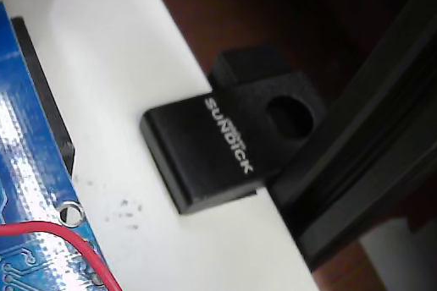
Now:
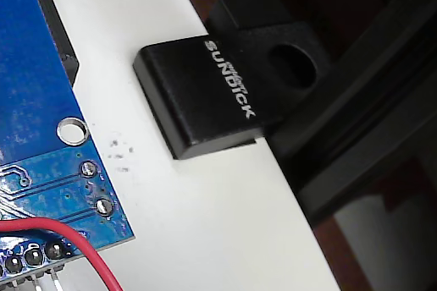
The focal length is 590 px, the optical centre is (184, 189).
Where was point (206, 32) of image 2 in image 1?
[209, 87]
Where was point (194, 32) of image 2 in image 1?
[197, 89]
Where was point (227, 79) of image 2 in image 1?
[226, 136]
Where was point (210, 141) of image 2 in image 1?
[210, 198]
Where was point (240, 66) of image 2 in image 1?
[238, 121]
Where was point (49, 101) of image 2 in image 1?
[49, 187]
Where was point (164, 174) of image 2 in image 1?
[171, 229]
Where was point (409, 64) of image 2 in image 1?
[386, 120]
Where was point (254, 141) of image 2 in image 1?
[255, 192]
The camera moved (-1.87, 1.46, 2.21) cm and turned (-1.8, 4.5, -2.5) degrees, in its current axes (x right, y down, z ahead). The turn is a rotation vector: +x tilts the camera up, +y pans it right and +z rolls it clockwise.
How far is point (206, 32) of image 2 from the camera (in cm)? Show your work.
In image 1: (209, 87)
Lens distortion: too large to triangulate
Depth: about 27.2 cm
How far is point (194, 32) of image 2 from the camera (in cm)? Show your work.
In image 1: (197, 89)
Lens distortion: too large to triangulate
Depth: about 26.9 cm
